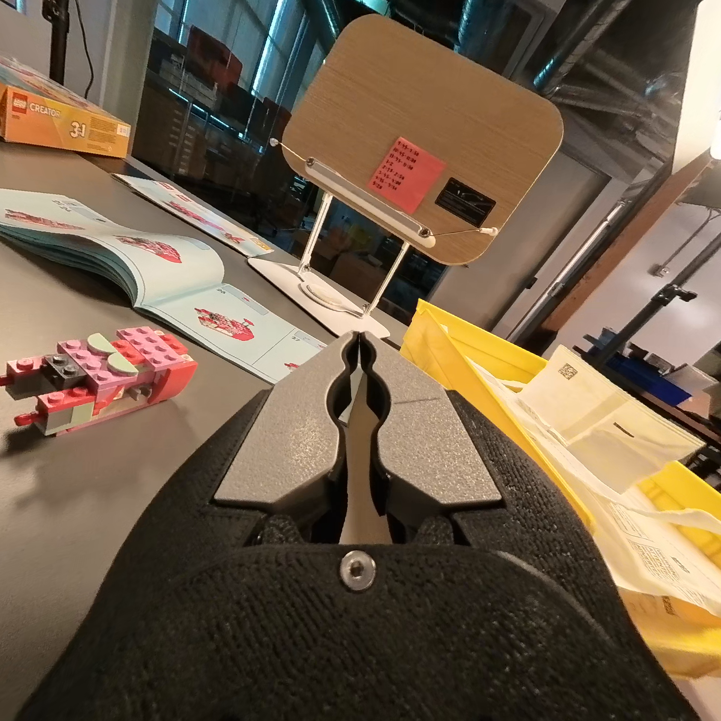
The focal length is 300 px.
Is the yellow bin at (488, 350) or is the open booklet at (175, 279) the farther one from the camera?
I'd go with the yellow bin.
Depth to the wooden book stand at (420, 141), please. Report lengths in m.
I'd estimate 0.411 m.
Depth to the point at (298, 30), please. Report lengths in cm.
Looks like 421.8 cm.
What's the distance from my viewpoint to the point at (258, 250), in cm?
Approximately 53.5 cm.
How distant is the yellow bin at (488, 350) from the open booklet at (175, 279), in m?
0.356 m or so.
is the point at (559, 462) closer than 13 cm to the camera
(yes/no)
No
